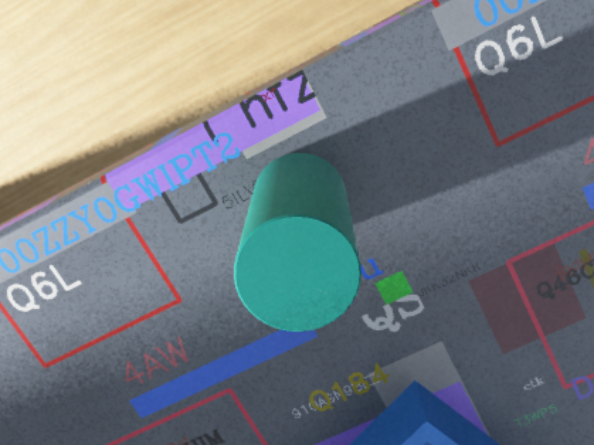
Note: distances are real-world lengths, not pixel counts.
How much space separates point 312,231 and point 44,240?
0.452 feet

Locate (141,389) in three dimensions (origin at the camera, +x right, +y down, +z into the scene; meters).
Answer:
(-0.069, 0.074, 0.300)

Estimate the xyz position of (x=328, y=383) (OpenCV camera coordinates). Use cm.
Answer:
(1.4, 7.1, 29.7)

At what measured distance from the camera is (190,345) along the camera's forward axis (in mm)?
292

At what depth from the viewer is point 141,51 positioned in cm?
109.2

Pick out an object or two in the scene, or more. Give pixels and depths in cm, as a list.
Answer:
- cylinder (298,245): 19.3 cm

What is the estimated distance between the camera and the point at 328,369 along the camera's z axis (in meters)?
0.295

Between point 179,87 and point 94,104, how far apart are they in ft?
0.476

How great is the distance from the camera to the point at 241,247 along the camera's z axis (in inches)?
7.62

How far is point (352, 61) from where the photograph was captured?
0.828 feet

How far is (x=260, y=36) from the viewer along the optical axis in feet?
3.549

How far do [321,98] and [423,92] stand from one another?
3.9 centimetres

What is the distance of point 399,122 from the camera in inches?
10.22

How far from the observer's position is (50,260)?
28.0 cm
